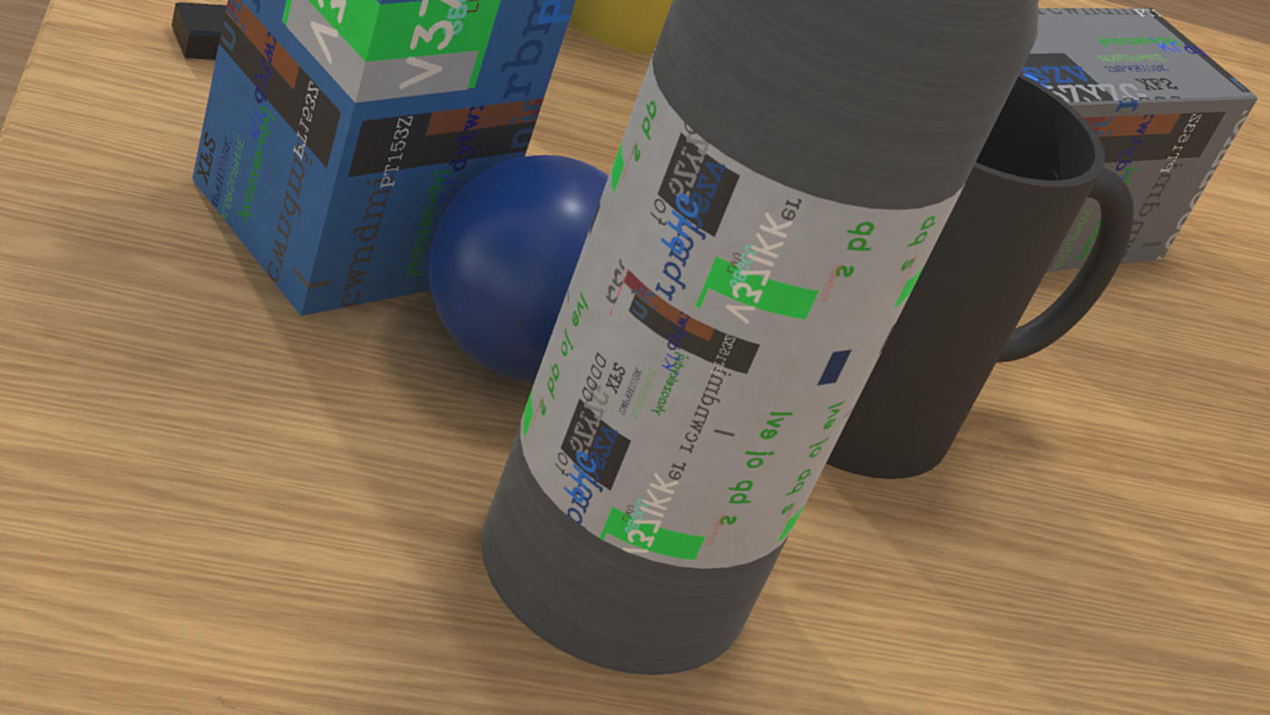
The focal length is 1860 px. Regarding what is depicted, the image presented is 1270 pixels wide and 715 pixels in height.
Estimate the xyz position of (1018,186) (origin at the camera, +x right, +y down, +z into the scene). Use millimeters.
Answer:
(105, -47, 509)

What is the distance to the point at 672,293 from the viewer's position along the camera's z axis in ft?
1.354

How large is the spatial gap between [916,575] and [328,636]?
0.590ft

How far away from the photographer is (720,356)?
1.364ft

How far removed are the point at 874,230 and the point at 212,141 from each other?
0.251 meters

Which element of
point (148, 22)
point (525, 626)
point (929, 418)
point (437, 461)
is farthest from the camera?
point (148, 22)

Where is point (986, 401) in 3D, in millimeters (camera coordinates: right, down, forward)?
(118, 15, 625)

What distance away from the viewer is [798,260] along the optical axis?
0.399m

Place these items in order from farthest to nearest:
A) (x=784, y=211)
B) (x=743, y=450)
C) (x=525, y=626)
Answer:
1. (x=525, y=626)
2. (x=743, y=450)
3. (x=784, y=211)

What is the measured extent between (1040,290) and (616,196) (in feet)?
1.022

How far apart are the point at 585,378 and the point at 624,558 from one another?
47mm

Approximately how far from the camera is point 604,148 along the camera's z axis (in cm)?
67.6

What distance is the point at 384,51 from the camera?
19.59 inches

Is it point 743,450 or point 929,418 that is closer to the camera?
point 743,450

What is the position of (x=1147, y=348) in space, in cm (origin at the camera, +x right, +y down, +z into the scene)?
(18.8, -0.3, 68.5)

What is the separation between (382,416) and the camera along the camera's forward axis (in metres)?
0.525

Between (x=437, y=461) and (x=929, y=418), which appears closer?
(x=437, y=461)

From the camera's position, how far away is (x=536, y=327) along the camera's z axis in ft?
1.698

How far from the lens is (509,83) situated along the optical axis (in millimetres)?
536

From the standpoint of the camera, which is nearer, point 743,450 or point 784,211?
point 784,211

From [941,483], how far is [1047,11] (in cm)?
21.2

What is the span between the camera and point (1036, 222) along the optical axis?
51.9cm

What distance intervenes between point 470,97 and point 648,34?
0.217 metres
